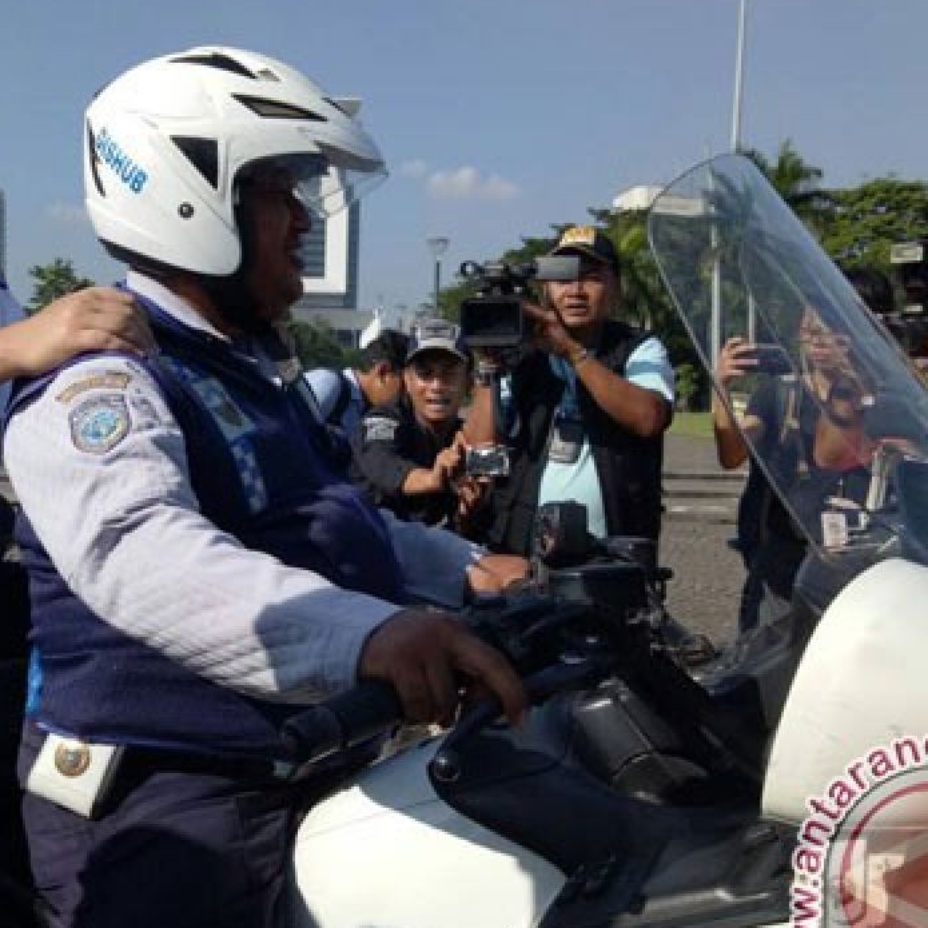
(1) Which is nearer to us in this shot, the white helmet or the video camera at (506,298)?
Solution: white helmet
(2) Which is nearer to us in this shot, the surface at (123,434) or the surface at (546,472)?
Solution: surface at (123,434)
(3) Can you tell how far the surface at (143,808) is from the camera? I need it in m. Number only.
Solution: 1.73
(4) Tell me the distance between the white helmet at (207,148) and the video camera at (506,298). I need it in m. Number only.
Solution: 1.51
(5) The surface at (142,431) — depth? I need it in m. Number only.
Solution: 1.67
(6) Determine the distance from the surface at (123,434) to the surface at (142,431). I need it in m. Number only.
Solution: 0.02
